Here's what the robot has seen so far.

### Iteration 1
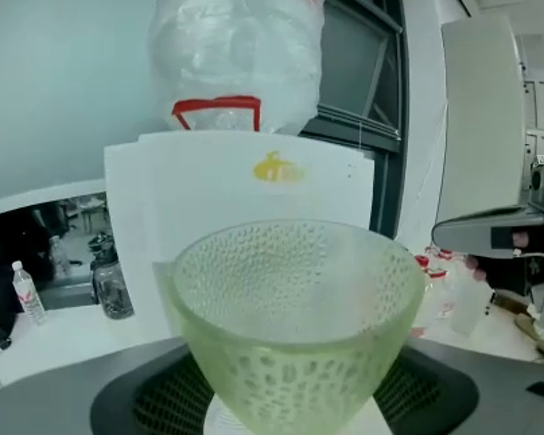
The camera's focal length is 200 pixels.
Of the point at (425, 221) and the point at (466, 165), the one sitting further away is the point at (425, 221).
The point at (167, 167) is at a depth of 15cm.
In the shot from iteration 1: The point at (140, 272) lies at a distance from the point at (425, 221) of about 135cm.
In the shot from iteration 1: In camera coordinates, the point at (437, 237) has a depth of 17cm.

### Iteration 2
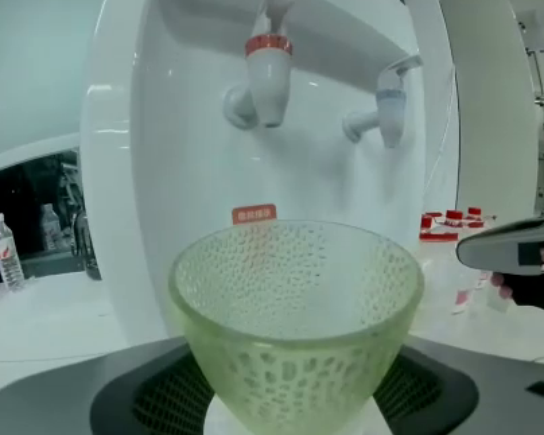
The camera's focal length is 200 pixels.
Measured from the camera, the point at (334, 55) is 15cm away.
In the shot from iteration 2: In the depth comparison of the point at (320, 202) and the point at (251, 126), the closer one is the point at (251, 126).
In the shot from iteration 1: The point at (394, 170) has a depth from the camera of 118cm.
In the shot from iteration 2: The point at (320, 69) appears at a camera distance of 15cm.
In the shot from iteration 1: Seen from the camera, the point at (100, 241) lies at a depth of 51cm.
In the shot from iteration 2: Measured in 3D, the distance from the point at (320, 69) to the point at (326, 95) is 2cm.
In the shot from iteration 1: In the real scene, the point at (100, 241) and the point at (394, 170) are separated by 151cm, point to point.
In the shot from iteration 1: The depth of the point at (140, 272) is 15cm.
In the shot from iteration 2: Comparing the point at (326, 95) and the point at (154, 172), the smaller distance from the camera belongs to the point at (154, 172).
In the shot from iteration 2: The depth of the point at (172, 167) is 11cm.
